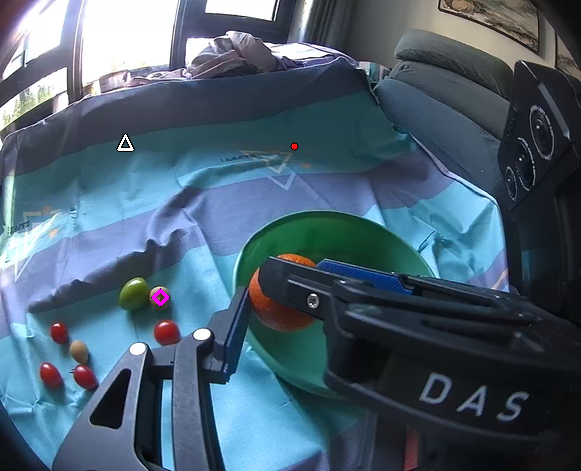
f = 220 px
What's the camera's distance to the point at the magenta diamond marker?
Roughly 20.7 cm from the viewpoint.
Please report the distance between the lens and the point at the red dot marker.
Estimated at 57.5 cm.
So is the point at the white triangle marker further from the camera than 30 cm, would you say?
Yes.
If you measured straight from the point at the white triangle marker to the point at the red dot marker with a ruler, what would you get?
They're about 44.1 cm apart.
